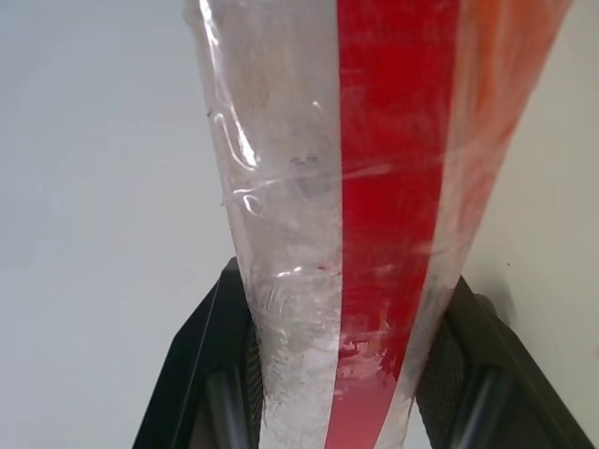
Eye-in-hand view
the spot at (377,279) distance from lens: 61 mm.
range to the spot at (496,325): 64 mm.
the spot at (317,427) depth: 77 mm.
